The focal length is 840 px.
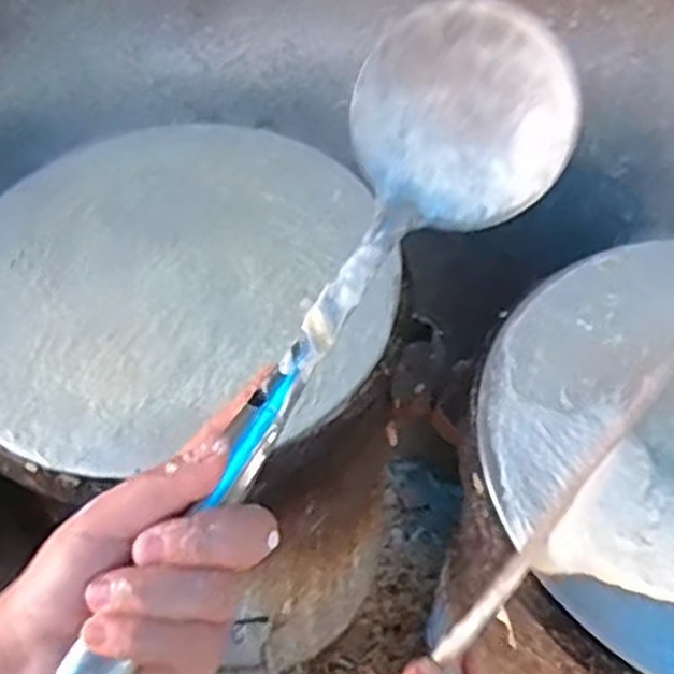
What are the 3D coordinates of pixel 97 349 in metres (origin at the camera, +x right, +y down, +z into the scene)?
(-0.183, 0.010, 0.637)

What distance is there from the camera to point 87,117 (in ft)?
2.864

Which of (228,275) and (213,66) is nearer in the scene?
(228,275)

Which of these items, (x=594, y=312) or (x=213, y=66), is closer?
(x=594, y=312)

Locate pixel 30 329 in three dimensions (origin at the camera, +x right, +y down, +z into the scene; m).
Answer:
(-0.240, -0.006, 0.650)

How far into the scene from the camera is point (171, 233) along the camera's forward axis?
0.709 metres

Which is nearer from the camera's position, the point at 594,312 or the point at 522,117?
the point at 522,117

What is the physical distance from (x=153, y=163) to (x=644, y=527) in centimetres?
51.1

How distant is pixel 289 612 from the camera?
84.4 cm

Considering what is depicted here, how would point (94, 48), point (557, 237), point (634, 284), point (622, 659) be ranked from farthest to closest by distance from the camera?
point (557, 237)
point (94, 48)
point (634, 284)
point (622, 659)

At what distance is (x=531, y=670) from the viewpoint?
673 mm

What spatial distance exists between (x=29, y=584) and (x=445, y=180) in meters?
0.247

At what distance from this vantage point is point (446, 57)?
0.373m

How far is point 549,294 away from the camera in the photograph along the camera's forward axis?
2.259 feet

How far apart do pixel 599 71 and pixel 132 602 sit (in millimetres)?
798

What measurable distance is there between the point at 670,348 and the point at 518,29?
0.358 meters

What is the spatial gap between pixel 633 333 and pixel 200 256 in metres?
0.348

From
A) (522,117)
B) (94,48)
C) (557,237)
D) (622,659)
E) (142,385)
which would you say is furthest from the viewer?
(557,237)

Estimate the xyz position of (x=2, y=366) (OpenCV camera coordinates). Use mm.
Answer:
(-257, 22, 636)

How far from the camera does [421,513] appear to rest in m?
1.468

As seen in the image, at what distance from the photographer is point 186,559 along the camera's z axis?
0.288m

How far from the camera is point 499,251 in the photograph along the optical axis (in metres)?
1.057

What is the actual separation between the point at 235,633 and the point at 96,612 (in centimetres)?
56.8
